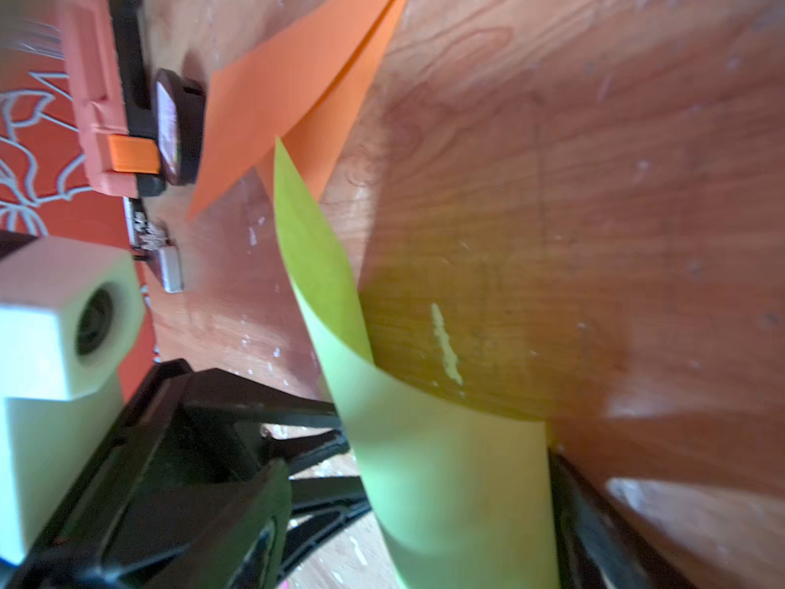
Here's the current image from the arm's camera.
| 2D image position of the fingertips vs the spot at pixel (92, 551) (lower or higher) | Higher |
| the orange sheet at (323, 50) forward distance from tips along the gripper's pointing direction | 11.1 cm |
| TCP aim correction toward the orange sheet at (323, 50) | Left 4.3 cm, up 11.1 cm |
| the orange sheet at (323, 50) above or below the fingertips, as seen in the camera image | Above |
